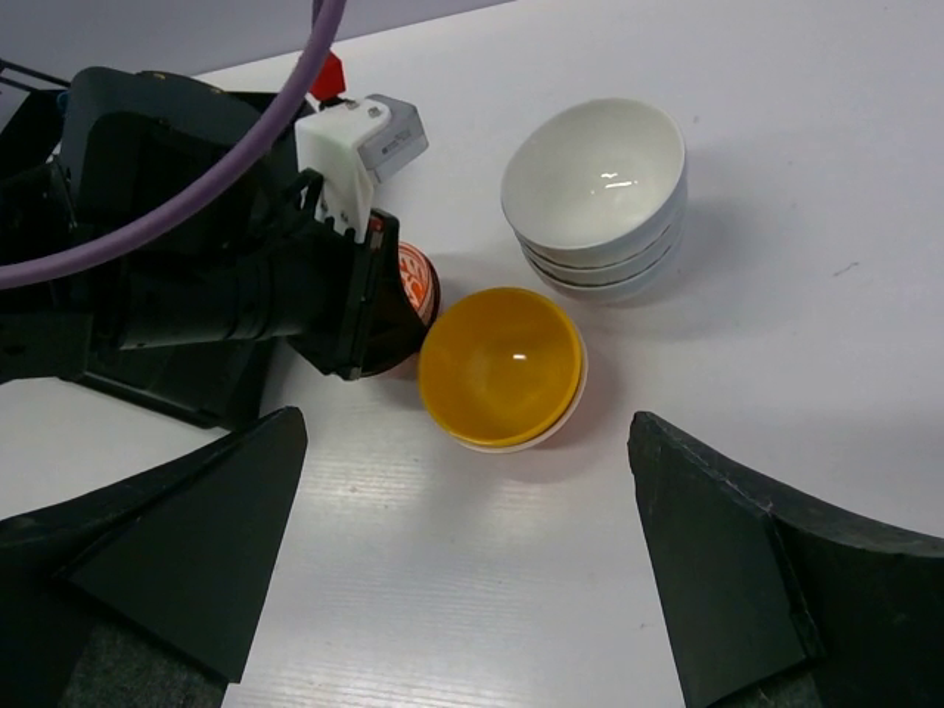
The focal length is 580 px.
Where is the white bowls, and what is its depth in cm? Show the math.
Position in the image: (595, 177)
Edges: (584, 290), (603, 99)
Size in the image = √((603 − 584)² + (290 − 99)²) = 192 px
Actual size ≈ 12.5 cm
Depth = focal length × actual size ÷ size in the image = 580 × 12.5 ÷ 192 = 37.8 cm
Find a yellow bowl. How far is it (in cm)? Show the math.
Position in the image: (503, 363)
Edges: (418, 368), (584, 368)
Size in the image = 584 − 418 = 166 px
Actual size ≈ 11.3 cm
Depth = focal length × actual size ÷ size in the image = 580 × 11.3 ÷ 166 = 39.5 cm
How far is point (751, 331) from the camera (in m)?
0.410
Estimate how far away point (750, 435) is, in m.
0.385
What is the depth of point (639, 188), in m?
0.372
